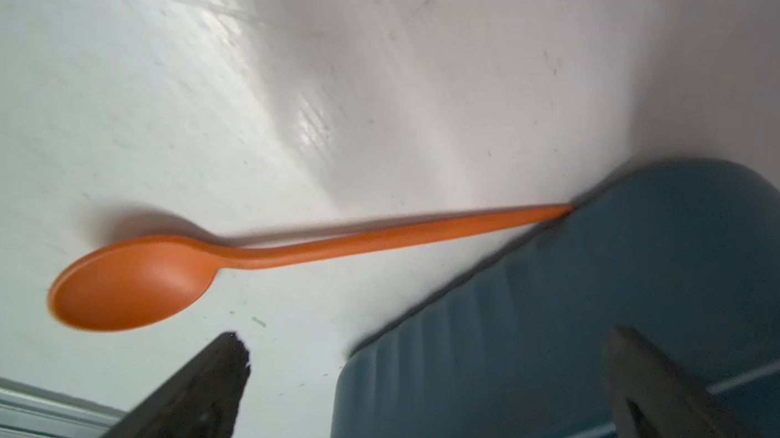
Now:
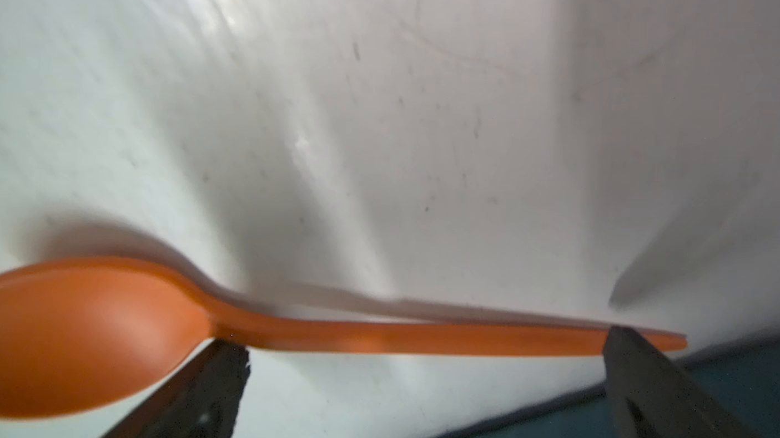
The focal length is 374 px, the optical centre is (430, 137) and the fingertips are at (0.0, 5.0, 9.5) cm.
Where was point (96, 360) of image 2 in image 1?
[151, 300]
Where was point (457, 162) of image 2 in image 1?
[333, 100]
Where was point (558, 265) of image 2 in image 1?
[442, 161]
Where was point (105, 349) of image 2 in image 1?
[155, 293]
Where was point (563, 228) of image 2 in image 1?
[431, 132]
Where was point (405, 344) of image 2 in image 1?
[357, 246]
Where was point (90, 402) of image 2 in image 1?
[150, 314]
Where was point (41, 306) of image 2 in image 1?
[112, 273]
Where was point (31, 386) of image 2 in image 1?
[118, 317]
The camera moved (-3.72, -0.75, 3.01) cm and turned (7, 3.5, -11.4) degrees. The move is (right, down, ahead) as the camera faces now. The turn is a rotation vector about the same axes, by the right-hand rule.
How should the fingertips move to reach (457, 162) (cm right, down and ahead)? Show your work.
In image 1: (333, 100)
Lens distortion: small
Without the rotation = (333, 100) rotated by (-7, -3.5, 11.4) degrees = (314, 124)
Parallax in x = 314 − 457 = -143 px
Pixels from centre = 314 − 430 = -116 px
Depth = (focal length × move right − pixels from centre × move ahead) / parallax = (374 × (-3.72) − (-116) × 3.01) / (-143) = (-1391.28 − (-349.16)) / (-143) = -1042.12 / (-143) = 7.3 cm
Right of the camera = (x − centre x) × depth / focal length = (457 − 430) × 7.3 / 374 = 0.5 cm
Down from the camera = (y − centre y) × depth / focal length = (162 − 137) × 7.3 / 374 = 0.5 cm
From the fingertips = (right, down, depth) − fingertips = (0.5, 0.5, 7.3) − (0.0, 5.0, 9.5) = (0.5, -4.5, -2.2) cm
Would closing now pinch that exact spot? no
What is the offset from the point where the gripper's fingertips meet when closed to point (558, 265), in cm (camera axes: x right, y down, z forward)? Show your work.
In image 1: (442, 161)
Lens distortion: small
Without the rotation = (442, 161) rotated by (-7, -3.5, 11.4) degrees = (410, 207)
Parallax in x = 410 − 558 = -148 px
Pixels from centre = 410 − 430 = -20 px
Depth = (focal length × move right − pixels from centre × move ahead) / parallax = (374 × (-3.72) − (-20) × 3.01) / (-148) = (-1391.28 − (-60.2)) / (-148) = -1331.08 / (-148) = 9.0 cm
Right of the camera ≈ 3.1 cm
Down from the camera ≈ 2.9 cm
From the fingertips = (right, down, depth) − fingertips = (3.1, 2.9, 9.0) − (0.0, 5.0, 9.5) = (3.1, -2.1, -0.5) cm
Would closing now pinch that exact spot? no
